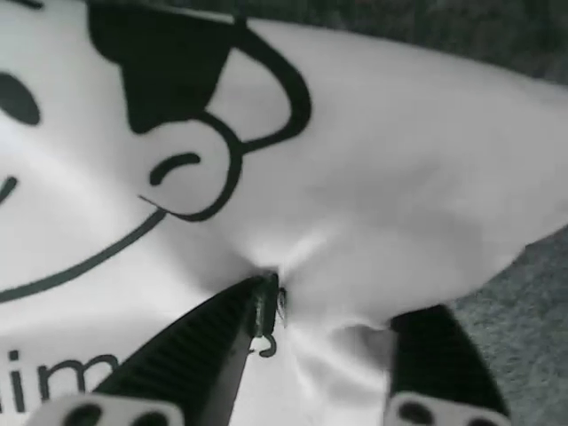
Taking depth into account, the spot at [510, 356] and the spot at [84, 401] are 5.5 inches apart.
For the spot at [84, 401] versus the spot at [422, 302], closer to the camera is the spot at [84, 401].
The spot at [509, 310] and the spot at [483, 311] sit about 0.4 inches from each other.
